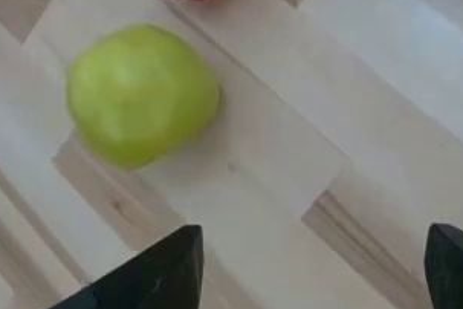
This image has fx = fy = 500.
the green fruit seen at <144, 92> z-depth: 24.3 cm
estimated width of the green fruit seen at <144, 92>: 7.4 cm
